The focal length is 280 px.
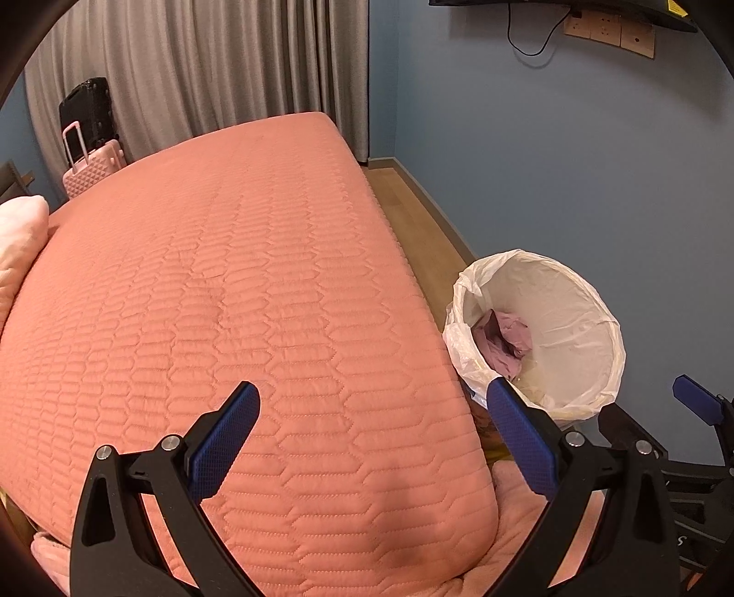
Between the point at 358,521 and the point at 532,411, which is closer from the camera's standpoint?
the point at 532,411

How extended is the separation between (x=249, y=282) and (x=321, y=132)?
2.134 ft

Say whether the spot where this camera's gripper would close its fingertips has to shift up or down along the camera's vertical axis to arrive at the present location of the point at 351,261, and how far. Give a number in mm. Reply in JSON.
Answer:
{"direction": "up", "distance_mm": 84}

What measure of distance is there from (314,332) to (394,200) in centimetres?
127.8

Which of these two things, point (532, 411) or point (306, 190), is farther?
point (306, 190)

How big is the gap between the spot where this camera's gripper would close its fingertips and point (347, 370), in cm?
14.3

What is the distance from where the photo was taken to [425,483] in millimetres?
201

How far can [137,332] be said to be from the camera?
11.07 inches

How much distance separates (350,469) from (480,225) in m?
0.97

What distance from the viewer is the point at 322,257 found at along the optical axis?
1.208 ft

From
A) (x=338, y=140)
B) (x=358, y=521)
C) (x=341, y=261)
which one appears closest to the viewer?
(x=358, y=521)

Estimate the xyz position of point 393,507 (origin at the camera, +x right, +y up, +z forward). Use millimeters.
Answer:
(17, -170, 186)

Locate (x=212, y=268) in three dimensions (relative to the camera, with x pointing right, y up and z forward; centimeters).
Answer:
(-23.0, 4.5, 35.8)

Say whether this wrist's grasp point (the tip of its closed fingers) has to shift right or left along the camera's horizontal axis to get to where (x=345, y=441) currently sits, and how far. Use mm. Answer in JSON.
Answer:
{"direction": "left", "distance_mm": 23}

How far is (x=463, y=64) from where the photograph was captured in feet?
2.36

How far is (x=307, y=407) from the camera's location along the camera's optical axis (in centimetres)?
24.0

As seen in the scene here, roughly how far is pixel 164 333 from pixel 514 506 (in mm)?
438

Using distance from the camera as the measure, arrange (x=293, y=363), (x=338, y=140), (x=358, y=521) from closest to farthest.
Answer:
1. (x=358, y=521)
2. (x=293, y=363)
3. (x=338, y=140)

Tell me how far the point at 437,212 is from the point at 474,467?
1205 millimetres

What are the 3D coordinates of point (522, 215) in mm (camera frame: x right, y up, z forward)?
(448, 252, 736)

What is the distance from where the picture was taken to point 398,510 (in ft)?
0.60

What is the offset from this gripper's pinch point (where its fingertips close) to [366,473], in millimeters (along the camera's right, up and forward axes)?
(-5, -110, 74)

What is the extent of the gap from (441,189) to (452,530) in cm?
126.9

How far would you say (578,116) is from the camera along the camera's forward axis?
416 millimetres

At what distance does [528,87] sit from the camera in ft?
1.69

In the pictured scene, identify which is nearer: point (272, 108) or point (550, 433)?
point (550, 433)

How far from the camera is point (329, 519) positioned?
0.579 ft
